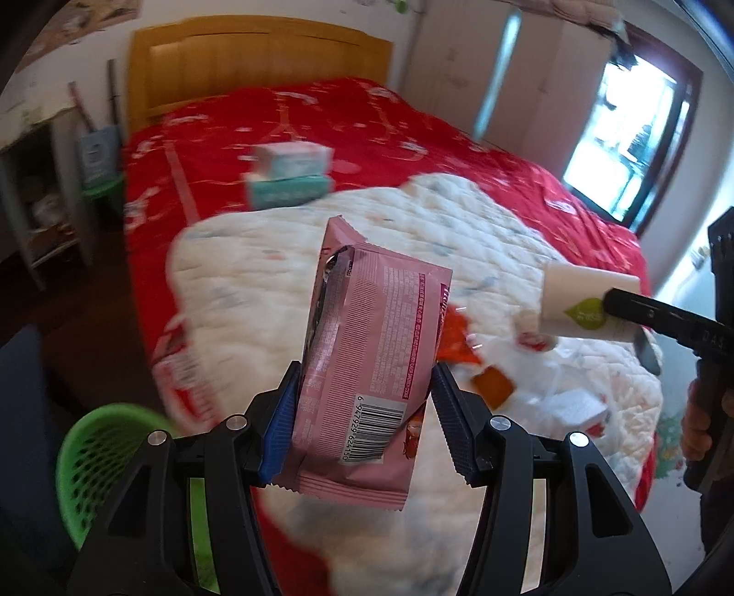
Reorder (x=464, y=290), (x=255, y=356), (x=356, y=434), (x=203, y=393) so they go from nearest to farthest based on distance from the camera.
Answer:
1. (x=356, y=434)
2. (x=255, y=356)
3. (x=203, y=393)
4. (x=464, y=290)

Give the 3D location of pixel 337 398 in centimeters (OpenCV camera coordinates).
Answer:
(-1.2, 3.8, 10.0)

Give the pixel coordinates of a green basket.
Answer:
(99,452)

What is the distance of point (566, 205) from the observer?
979 mm

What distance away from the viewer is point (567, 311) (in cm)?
16.5

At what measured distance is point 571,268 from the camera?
168 millimetres

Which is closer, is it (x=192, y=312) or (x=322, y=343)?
(x=322, y=343)

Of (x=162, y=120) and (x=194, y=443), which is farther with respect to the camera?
(x=162, y=120)

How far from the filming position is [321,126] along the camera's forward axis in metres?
1.008

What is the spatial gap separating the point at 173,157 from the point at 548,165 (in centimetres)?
199.7

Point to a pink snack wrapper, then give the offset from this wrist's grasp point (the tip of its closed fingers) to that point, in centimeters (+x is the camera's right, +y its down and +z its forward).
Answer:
(367, 367), offset (0.0, -0.8, -2.6)

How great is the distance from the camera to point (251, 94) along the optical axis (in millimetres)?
1015

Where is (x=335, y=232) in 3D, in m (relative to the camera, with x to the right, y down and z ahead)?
(-0.015, -0.028, 0.122)

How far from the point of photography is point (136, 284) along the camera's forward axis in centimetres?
37.7

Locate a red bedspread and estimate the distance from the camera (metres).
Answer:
(321,138), 0.876 metres

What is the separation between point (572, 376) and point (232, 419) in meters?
0.396

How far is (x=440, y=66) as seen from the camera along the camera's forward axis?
1.585 m

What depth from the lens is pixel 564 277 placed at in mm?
168

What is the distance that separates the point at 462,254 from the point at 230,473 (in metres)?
0.468

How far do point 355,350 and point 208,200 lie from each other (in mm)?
489
